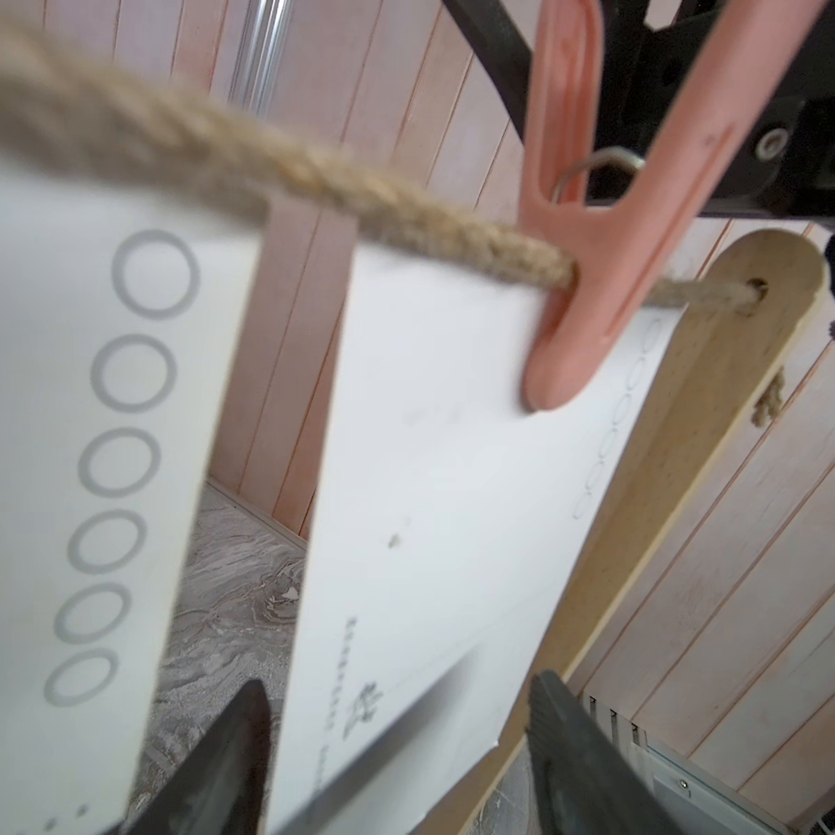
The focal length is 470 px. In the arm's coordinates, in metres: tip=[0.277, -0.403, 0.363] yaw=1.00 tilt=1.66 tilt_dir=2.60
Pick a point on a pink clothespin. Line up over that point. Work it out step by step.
Pink clothespin: pixel (623, 239)
Spot straight below the gripper: (400, 691)
Error right in the image: about 0.000 m
Error up in the image: about -0.002 m
Image right, in the arm's axes = (cos(yaw), sin(yaw)) = (cos(1.00), sin(1.00)) = (0.540, 0.841)
Image up, in the arm's axes = (-sin(yaw), cos(yaw)) = (-0.841, 0.540)
Move = error right * image right + error up * image up = 0.000 * (0.540, 0.841) + (-0.002) * (-0.841, 0.540) = (0.002, -0.001) m
Target = tip + move = (0.277, -0.403) + (0.002, -0.001) = (0.279, -0.404) m
Distance to move = sqrt(0.002^2 + (-0.001)^2) = 0.002 m
Lined up already (within 0.02 m)? 0.002 < 0.02, so yes
